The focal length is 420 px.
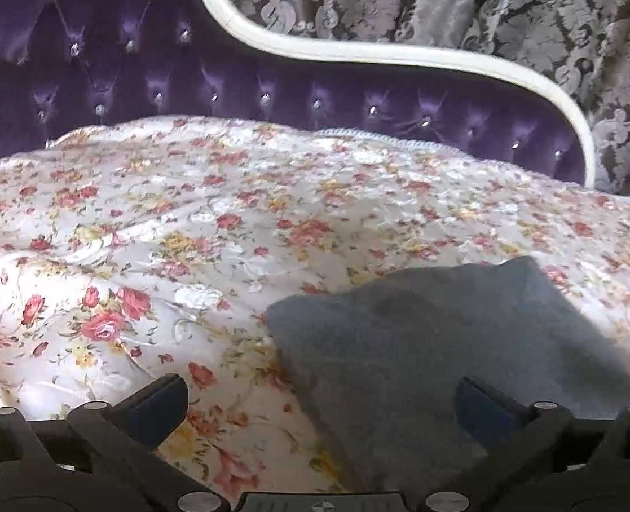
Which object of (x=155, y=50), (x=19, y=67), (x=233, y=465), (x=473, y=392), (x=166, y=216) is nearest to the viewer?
(x=473, y=392)

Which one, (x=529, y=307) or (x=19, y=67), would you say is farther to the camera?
(x=19, y=67)

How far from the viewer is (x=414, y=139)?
0.681m

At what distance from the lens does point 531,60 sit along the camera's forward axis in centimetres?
65.2

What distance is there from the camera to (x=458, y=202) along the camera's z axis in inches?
18.85

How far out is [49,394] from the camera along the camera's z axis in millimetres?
164

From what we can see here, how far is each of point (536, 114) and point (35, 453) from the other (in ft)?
2.661

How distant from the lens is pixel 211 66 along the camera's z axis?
0.642m

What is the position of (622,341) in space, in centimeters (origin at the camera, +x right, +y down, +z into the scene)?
(26.0, 6.8, 28.0)

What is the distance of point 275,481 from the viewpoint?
0.166 m

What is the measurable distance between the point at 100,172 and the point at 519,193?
1.843ft

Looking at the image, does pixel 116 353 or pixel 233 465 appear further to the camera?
pixel 116 353

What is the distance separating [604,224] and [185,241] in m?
0.564

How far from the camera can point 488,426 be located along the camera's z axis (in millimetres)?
105

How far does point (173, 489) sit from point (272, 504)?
18 millimetres

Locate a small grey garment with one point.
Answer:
(440, 347)

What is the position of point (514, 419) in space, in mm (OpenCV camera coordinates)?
(51, 41, 93)

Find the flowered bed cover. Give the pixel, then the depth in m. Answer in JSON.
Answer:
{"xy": [158, 245], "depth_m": 0.315}

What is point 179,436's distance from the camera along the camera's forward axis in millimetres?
174
